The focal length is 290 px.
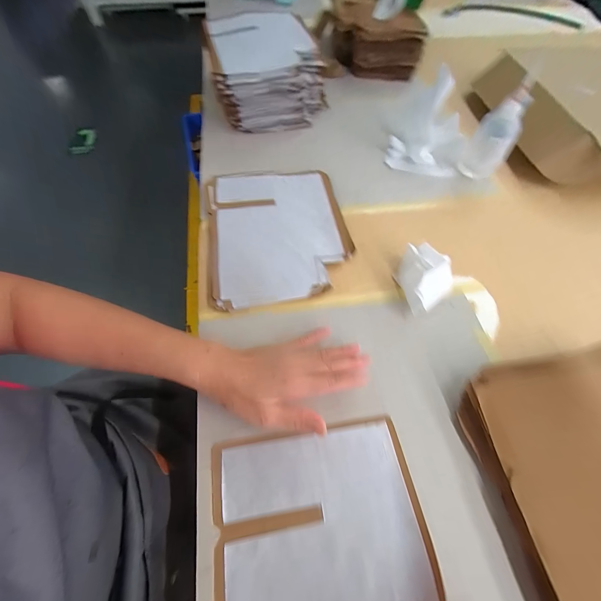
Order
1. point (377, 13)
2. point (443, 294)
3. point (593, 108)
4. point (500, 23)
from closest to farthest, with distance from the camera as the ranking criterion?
point (443, 294) → point (593, 108) → point (377, 13) → point (500, 23)

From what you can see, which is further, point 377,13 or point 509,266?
point 377,13

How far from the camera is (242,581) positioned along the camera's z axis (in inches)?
9.69

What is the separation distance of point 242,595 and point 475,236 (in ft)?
1.770

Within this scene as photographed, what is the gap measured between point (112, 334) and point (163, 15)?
2446mm

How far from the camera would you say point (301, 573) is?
251 millimetres

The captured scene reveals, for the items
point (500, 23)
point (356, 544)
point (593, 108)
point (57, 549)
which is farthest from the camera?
point (500, 23)

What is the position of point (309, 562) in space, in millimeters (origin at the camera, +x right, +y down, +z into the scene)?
(8, 233, 254)

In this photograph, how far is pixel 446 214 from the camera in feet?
1.536

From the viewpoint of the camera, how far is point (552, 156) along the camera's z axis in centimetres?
50.2

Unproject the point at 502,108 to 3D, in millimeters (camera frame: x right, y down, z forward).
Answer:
(319, -303, 452)

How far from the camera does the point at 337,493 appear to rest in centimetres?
28.1

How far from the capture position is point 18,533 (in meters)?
0.174

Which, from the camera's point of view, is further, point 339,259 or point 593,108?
point 593,108

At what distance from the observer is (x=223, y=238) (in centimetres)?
44.0

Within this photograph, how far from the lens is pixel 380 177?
22.01 inches

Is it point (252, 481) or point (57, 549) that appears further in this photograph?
point (252, 481)

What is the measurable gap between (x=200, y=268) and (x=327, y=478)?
1.043 feet

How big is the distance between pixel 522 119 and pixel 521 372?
1.383 ft

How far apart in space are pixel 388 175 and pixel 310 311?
1.129 feet

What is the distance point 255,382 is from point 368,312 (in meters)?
0.178

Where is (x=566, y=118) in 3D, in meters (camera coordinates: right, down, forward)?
(0.418, -0.286, 0.450)

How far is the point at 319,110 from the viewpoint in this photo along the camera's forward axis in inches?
24.51
